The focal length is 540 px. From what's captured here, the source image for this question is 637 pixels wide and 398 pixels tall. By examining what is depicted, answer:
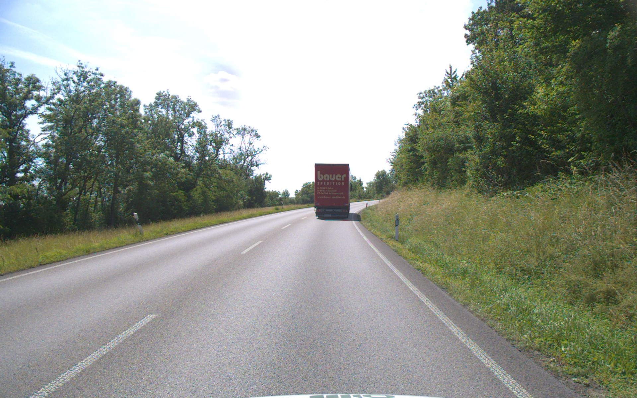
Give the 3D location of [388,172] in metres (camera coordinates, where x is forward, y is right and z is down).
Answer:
(69.29, 8.36, -2.91)

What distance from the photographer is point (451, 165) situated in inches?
1172

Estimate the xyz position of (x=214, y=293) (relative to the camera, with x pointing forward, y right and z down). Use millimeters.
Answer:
(8634, -1768, 1494)

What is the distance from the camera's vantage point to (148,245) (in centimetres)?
1731

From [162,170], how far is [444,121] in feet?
144

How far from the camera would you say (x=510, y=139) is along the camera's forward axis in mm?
18457

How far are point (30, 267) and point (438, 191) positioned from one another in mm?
22712

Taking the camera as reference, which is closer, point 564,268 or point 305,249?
point 564,268

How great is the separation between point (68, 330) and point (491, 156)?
58.5 feet

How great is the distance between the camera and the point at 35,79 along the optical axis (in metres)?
47.8

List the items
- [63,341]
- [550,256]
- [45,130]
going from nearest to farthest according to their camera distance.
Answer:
[63,341], [550,256], [45,130]

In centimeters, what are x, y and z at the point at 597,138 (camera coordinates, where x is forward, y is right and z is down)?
(1184, 604, -121)

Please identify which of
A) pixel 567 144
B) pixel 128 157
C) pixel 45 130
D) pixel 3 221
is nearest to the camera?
pixel 567 144

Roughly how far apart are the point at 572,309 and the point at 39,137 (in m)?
50.3

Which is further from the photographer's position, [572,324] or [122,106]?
[122,106]

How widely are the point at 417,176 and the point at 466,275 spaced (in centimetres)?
3542

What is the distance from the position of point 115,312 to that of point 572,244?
7.63 meters

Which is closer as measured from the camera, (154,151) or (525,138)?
(525,138)

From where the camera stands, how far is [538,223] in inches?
461

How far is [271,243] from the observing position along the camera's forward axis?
17985 millimetres

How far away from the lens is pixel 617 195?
10.0 m

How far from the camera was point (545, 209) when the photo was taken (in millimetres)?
11226

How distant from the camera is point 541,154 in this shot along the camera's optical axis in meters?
17.1
